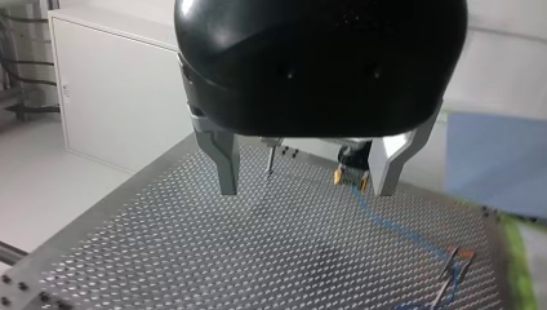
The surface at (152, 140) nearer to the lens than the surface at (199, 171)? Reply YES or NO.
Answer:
NO
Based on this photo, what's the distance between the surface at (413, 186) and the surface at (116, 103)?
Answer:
140.3 cm
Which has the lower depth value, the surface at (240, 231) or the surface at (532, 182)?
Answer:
The surface at (240, 231)
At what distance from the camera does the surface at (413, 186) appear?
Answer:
102.6 cm
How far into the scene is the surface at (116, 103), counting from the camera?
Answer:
182.4 cm
